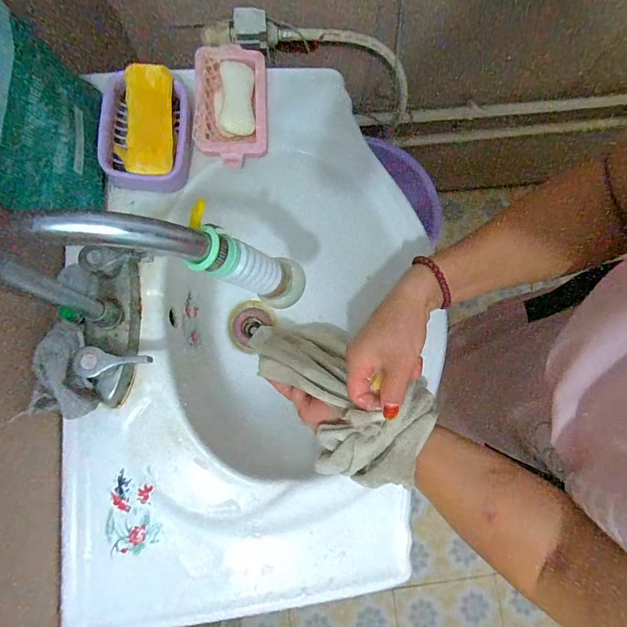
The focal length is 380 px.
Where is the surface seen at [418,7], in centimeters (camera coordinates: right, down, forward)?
(16.3, -47.5, 58.7)

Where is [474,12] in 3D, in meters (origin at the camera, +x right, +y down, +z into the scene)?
(0.254, -0.475, 0.597)

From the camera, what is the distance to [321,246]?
52.9 centimetres

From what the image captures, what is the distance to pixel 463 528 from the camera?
0.32 metres

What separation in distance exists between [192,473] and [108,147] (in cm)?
35.7

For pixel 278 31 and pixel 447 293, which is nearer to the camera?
pixel 447 293

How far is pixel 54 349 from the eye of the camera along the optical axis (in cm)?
34.0

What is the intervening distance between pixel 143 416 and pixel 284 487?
6.39 inches

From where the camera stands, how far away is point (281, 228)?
53.3 centimetres

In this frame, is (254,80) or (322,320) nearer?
(254,80)

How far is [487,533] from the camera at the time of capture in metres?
0.30

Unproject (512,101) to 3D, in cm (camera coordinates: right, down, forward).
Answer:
(44.2, -46.9, 83.9)

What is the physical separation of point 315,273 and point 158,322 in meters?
0.23

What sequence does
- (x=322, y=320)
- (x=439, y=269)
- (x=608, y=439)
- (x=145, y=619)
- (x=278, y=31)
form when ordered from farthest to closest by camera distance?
(x=278, y=31)
(x=322, y=320)
(x=145, y=619)
(x=439, y=269)
(x=608, y=439)

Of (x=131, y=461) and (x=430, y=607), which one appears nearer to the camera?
(x=131, y=461)

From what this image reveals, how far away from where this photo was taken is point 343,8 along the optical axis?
1.933 feet

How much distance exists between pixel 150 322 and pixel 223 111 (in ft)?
0.85

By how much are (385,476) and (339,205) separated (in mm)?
329

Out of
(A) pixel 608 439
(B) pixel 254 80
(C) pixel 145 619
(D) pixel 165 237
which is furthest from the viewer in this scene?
(B) pixel 254 80

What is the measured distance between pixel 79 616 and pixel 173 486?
0.13m

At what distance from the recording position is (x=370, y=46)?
670 mm

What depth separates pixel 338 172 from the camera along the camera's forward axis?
1.570 feet

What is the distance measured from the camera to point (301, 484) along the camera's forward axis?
398mm
